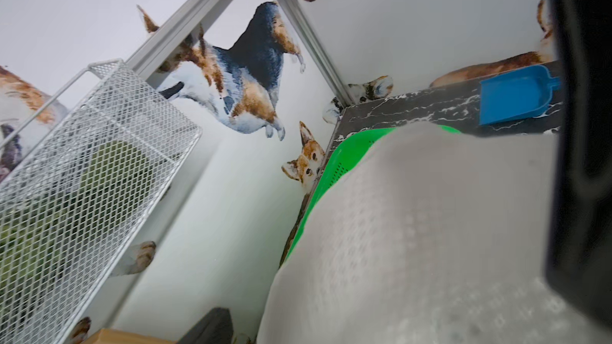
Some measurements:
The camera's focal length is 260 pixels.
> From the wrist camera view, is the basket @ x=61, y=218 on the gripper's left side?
Yes.
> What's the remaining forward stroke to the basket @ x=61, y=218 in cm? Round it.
Approximately 13 cm.
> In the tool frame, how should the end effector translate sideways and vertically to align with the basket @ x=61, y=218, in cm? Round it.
Left: 25 cm / down: 5 cm.
